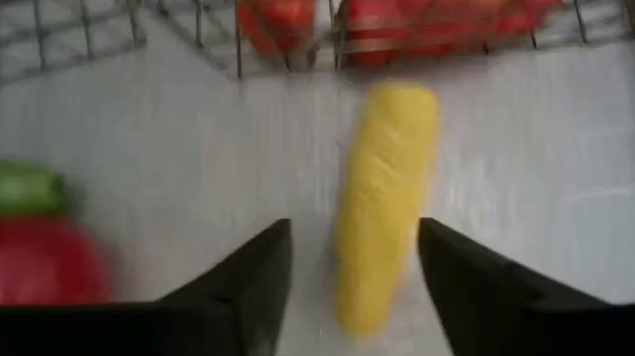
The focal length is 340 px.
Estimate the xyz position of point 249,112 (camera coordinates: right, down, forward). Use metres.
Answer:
(-0.040, -0.039, 0.201)

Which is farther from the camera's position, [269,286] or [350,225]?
[350,225]

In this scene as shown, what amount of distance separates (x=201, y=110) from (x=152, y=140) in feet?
0.11

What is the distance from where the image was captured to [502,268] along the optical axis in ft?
0.23

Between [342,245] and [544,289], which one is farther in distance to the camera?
[342,245]

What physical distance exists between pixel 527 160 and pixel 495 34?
0.07 m

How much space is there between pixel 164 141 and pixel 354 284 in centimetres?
13.5

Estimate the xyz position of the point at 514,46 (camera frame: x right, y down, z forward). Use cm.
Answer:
(12.1, -8.1, 20.4)

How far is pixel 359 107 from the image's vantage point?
0.657 ft

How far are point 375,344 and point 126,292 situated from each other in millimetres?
138

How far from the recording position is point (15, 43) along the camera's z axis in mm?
212

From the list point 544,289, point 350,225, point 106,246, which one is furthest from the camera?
point 106,246

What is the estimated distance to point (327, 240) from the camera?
0.19 m

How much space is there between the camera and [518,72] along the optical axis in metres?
0.20

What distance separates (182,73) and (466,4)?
163 millimetres

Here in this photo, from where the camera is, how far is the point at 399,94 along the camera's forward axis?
0.17 m

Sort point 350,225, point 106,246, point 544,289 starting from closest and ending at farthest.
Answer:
point 544,289
point 350,225
point 106,246

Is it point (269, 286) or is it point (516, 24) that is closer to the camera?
point (269, 286)

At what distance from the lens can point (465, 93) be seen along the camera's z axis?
200mm

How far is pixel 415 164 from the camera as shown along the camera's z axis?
167 millimetres

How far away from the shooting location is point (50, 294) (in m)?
0.13

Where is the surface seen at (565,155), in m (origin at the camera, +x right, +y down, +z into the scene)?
(0.144, -0.013, 0.191)

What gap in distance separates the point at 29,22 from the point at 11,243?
163 millimetres
